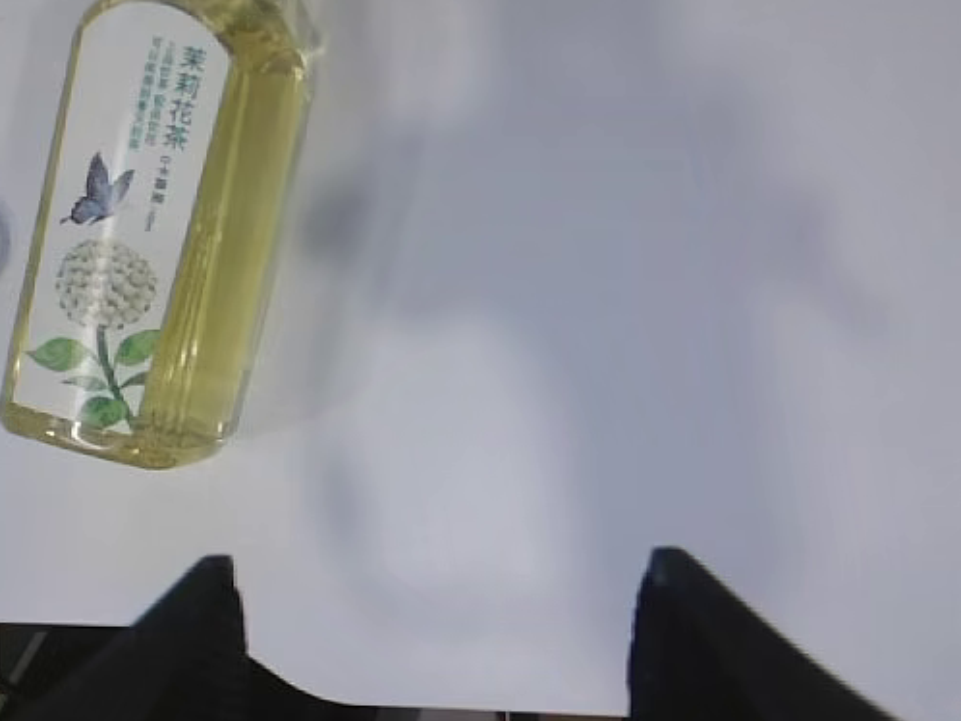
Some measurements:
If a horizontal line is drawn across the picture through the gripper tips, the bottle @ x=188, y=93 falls above it.
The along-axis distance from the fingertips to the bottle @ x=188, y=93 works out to 6.7 in.
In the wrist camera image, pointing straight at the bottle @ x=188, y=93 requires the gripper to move up.
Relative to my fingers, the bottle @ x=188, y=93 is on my left.
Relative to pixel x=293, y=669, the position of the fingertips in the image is higher.
